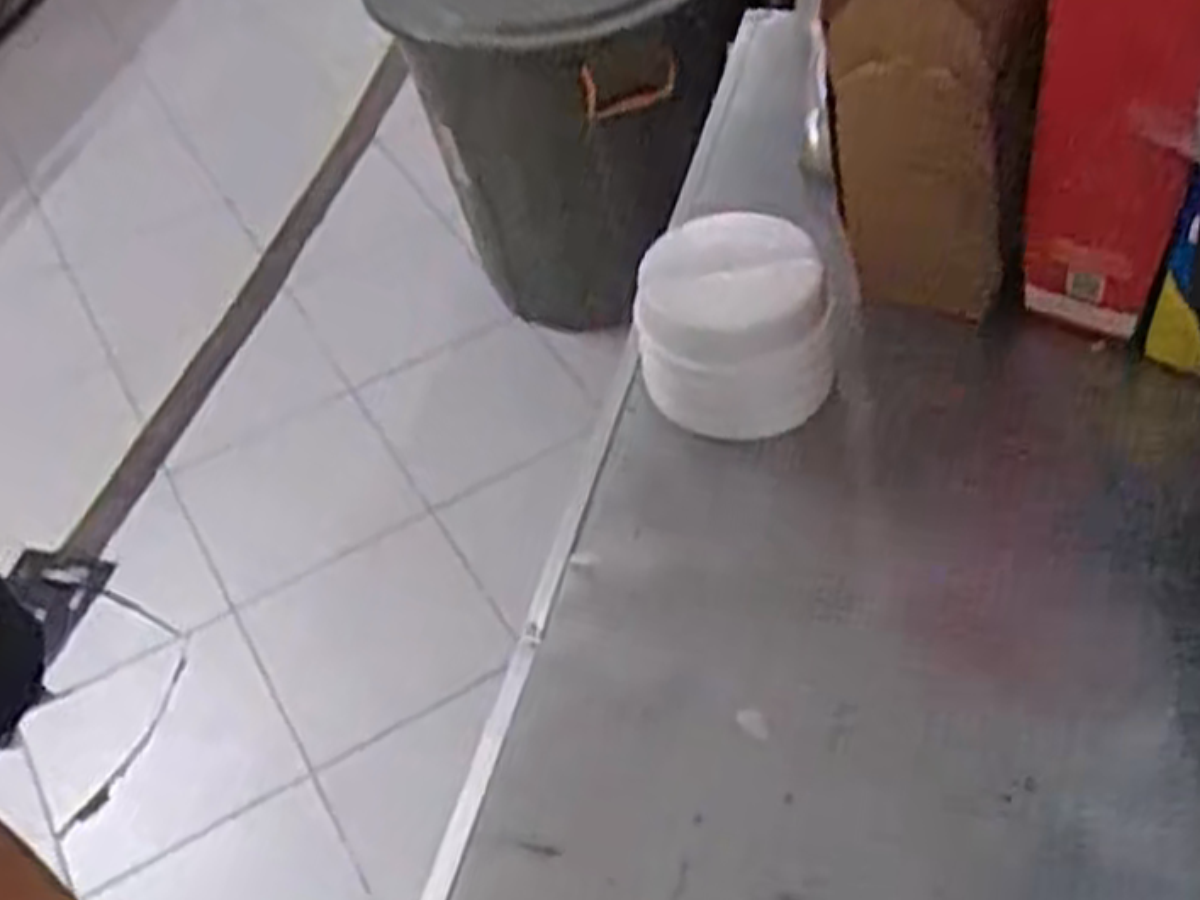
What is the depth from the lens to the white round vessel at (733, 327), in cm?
87.0
